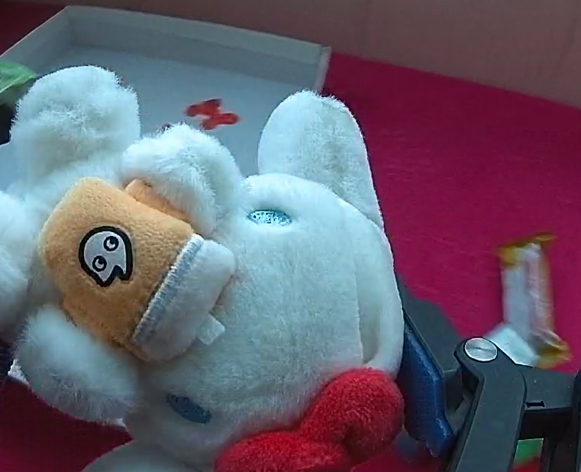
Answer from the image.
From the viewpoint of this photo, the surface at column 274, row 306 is 7.6cm away.
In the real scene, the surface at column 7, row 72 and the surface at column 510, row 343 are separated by 26.8cm, point to point.
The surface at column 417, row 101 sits 37.8cm from the camera.
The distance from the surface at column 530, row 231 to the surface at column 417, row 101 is 14.9cm.
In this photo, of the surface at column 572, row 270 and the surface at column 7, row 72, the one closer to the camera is the surface at column 7, row 72.
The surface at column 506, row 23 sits 35.7cm from the camera.
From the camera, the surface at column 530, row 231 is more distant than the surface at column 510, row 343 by 9.3cm.
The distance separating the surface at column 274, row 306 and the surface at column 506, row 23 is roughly 39.2cm.
